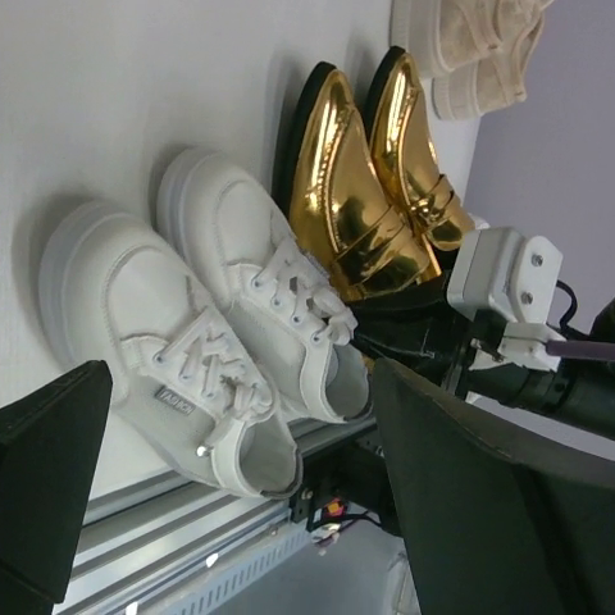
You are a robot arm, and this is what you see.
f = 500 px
### how far ahead of the gripper tips is the sole @ x=287, y=159 along its axis
[A] 0.9 inches
[B] 2.0 inches
[C] 4.4 inches
[D] 9.7 inches
D

### how far ahead of the gripper tips is the chunky white sneaker @ x=122, y=301 along its axis
[A] 3.3 inches
[B] 5.5 inches
A

### From the wrist camera view, is the chunky white sneaker @ x=122, y=301 on the gripper's left side?
[A] Yes
[B] No
A

